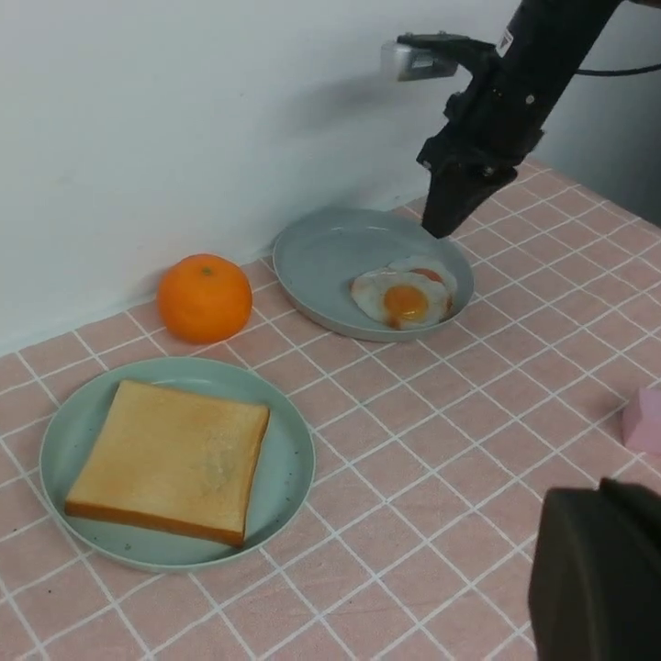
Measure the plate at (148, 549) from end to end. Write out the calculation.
Real size ~ 19.1 cm
Edge pixels: (39, 464), (314, 464)
Size in pixels = 314 - 39 = 275 px
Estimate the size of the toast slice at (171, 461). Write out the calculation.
Real size ~ 10.9 cm
Edge pixels: (94, 447), (253, 476)
Size in pixels = sqrt((253 - 94)**2 + (476 - 447)**2) = 162 px
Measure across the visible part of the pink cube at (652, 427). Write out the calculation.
Real size ~ 4.8 cm
Edge pixels: (649, 452), (659, 390)
Size in pixels = sqrt((659 - 649)**2 + (452 - 390)**2) = 63 px
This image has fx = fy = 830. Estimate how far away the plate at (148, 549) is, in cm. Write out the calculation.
Depth = focal length * real size / size in pixels = 830 * 19.1 / 275 = 57.6 cm
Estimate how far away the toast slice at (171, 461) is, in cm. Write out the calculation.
Depth = focal length * real size / size in pixels = 830 * 10.9 / 162 = 55.8 cm
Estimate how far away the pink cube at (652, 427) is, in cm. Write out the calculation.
Depth = focal length * real size / size in pixels = 830 * 4.8 / 63 = 63.2 cm
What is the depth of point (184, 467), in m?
0.56
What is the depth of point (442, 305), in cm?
75.6
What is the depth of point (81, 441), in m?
0.60
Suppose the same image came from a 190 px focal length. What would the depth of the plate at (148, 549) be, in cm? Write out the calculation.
Depth = focal length * real size / size in pixels = 190 * 19.1 / 275 = 13.2 cm
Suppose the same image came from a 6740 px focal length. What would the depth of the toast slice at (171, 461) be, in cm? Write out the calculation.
Depth = focal length * real size / size in pixels = 6740 * 10.9 / 162 = 453.5 cm
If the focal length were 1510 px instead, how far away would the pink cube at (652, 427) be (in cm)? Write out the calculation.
Depth = focal length * real size / size in pixels = 1510 * 4.8 / 63 = 115.0 cm
